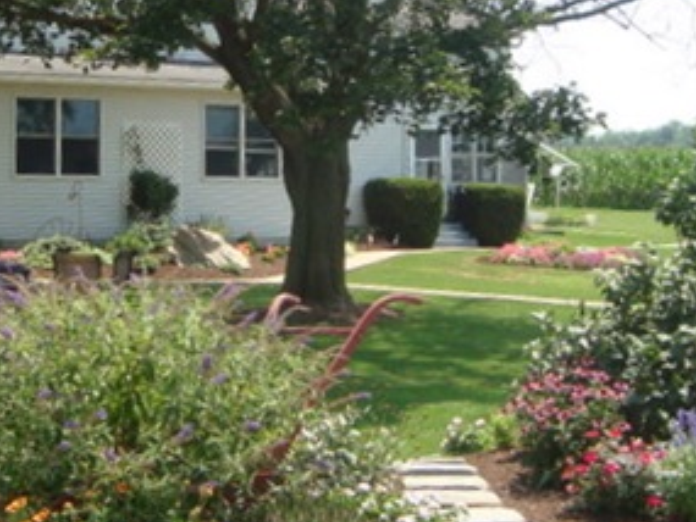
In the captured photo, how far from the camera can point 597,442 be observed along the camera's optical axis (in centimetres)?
806

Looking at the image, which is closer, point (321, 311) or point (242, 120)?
point (321, 311)

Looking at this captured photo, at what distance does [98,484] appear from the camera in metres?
5.90

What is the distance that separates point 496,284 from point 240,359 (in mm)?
17542

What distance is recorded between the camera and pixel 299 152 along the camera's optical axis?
60.0ft

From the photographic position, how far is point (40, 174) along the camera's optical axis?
87.3 ft

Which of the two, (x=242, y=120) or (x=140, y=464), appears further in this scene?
(x=242, y=120)

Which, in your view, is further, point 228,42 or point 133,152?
point 133,152

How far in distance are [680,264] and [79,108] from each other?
1947 cm

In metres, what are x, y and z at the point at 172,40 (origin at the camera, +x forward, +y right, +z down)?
(15.78, -1.95, -2.46)

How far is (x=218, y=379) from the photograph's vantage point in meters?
6.25

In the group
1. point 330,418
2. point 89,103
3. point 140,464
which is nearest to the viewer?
point 140,464

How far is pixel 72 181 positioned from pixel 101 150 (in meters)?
0.93

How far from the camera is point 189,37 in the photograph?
16.2 meters

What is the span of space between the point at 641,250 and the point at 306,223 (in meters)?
9.41

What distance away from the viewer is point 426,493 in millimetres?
7228

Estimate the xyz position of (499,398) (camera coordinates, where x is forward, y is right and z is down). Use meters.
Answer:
(12.39, 1.26, 1.15)

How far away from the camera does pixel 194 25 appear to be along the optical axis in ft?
54.0

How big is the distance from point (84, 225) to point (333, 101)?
12260 mm

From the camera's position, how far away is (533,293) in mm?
22404

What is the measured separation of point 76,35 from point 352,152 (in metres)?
12.2

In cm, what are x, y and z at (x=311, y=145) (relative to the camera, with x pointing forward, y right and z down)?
(1637, -42, -132)

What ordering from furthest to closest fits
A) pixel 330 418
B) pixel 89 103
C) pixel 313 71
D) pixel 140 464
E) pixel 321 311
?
pixel 89 103, pixel 321 311, pixel 313 71, pixel 330 418, pixel 140 464
